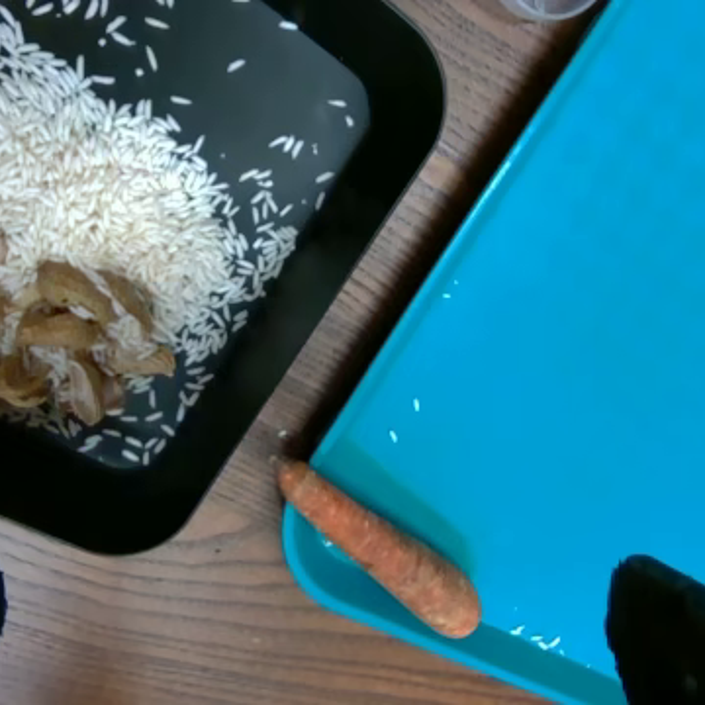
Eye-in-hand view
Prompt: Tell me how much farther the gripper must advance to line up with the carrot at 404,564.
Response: 11.2 cm

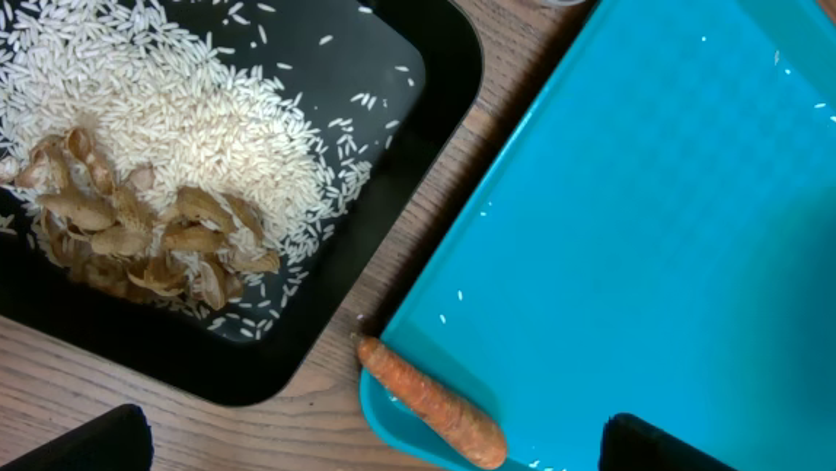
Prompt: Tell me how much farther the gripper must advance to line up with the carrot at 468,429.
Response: 11.4 cm

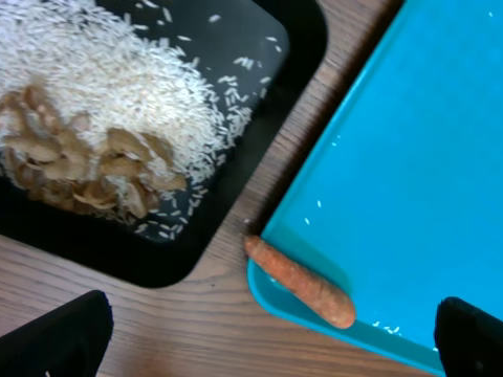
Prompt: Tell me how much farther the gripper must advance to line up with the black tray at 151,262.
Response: 10.7 cm

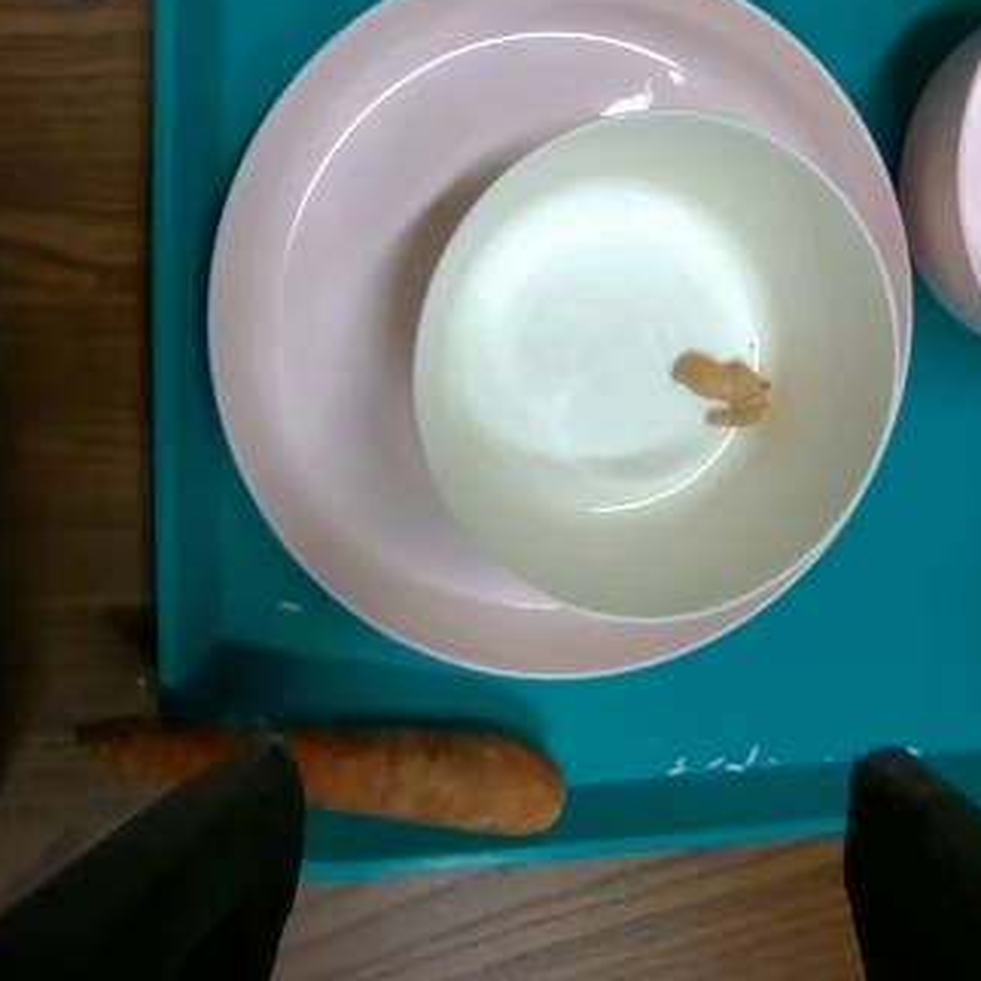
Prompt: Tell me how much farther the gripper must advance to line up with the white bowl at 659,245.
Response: 19.2 cm

